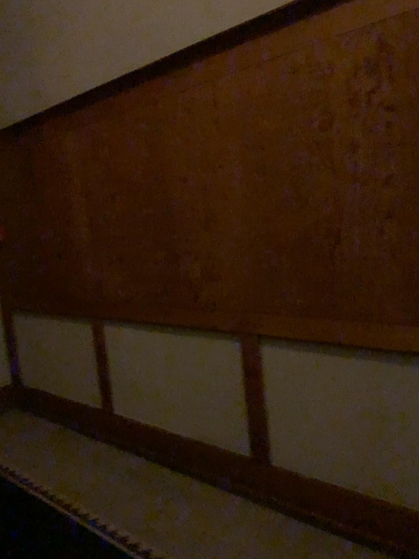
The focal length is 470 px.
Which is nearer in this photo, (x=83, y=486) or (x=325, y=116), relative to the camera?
(x=325, y=116)

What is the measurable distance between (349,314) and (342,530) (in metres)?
0.97

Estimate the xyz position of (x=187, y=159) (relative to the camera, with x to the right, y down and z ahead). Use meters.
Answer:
(-0.11, -0.58, 2.37)

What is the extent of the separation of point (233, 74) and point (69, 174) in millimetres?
1413

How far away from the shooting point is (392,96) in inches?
65.9

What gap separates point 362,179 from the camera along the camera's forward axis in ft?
5.88

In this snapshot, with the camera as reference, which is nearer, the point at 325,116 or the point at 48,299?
the point at 325,116

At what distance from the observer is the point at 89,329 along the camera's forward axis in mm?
3215

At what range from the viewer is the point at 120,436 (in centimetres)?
311

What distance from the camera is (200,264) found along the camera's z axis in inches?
95.1

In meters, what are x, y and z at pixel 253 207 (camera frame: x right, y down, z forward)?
(0.20, -0.30, 2.15)

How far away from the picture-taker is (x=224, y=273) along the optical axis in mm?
2318

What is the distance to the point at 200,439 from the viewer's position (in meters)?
2.64

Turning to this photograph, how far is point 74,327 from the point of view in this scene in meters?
3.35

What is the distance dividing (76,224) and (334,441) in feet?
6.73

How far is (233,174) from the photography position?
7.19 feet

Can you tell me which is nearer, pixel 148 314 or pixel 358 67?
pixel 358 67

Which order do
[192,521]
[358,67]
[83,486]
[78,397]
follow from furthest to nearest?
[78,397], [83,486], [192,521], [358,67]

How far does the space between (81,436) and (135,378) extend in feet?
2.51

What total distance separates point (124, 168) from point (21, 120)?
1.23 m

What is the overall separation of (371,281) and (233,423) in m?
1.11

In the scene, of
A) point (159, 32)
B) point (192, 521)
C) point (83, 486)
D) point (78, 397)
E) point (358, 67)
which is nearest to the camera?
point (358, 67)

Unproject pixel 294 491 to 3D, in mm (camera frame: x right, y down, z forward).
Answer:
(408, 1033, 2221)
